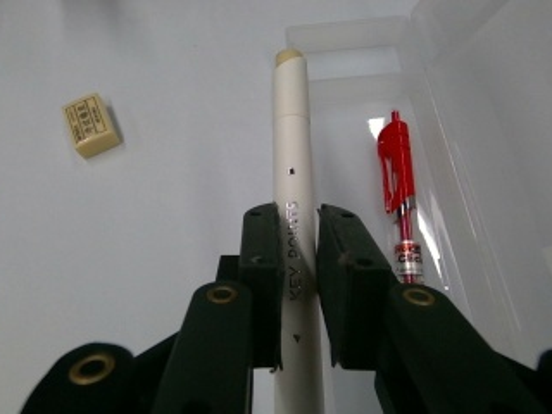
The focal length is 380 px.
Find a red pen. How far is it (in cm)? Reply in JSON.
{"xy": [394, 142], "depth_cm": 19.2}
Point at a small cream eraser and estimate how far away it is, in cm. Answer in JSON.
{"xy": [92, 128], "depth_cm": 20.8}
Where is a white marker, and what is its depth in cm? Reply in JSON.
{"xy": [299, 385], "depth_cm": 8.2}
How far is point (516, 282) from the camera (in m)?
0.170
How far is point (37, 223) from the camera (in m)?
0.201
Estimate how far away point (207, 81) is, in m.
0.233
